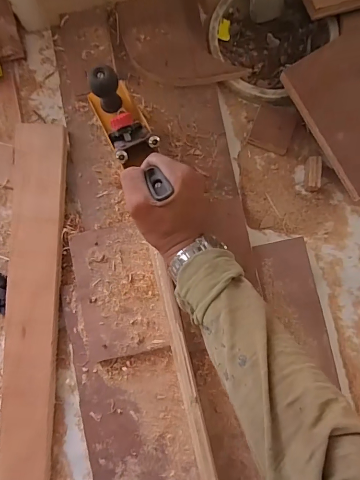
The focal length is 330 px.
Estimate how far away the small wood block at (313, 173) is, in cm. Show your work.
Endpoints: (313, 155), (312, 192)
Physical span ≈ 5.7 cm
Span in pixels = √((313 − 312)² + (192 − 155)²) = 37 px
Distance from the camera = focal length × physical span ÷ span in pixels = 330 × 5.7 ÷ 37 = 50.8 cm
